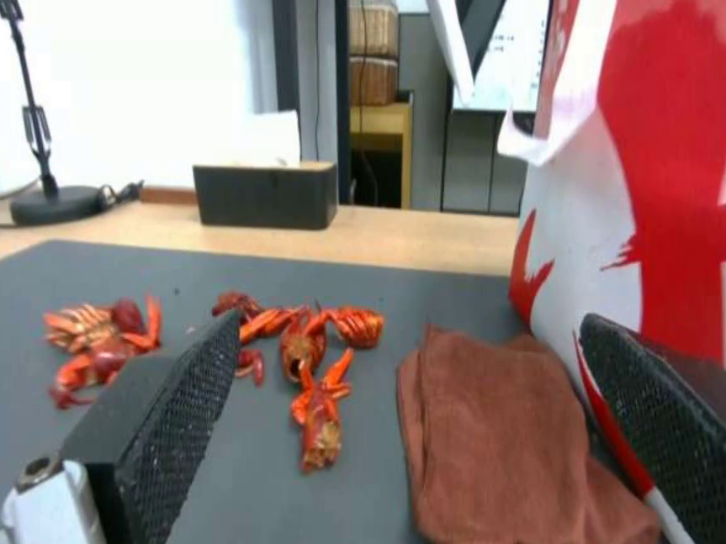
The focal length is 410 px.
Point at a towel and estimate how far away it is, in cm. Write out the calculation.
Pixel: (500, 437)
Endpoints: (414, 518), (583, 413)
Size in the image = √((583 − 414)² + (518 − 413)²) = 199 px
True size ≈ 13.0 cm
Depth = focal length × true size ÷ size in the image = 410 × 13.0 ÷ 199 = 26.8 cm
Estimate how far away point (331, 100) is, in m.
1.275
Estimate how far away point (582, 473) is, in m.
0.243
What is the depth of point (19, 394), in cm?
34.9
